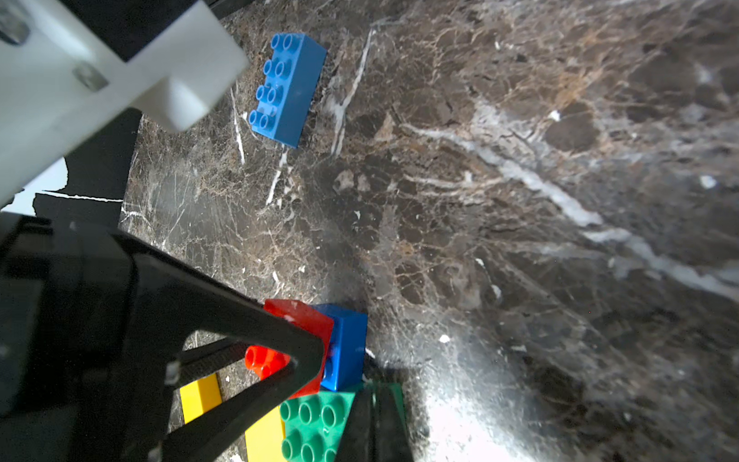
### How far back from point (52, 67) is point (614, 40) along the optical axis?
About 2.8 cm.

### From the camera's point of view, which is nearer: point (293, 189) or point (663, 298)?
Point (663, 298) is closer.

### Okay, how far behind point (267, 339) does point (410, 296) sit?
Around 3.7 cm, I think.

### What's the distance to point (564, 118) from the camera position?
Looks like 11.1 cm.

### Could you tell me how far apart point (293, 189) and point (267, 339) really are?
They're about 12.2 cm apart.

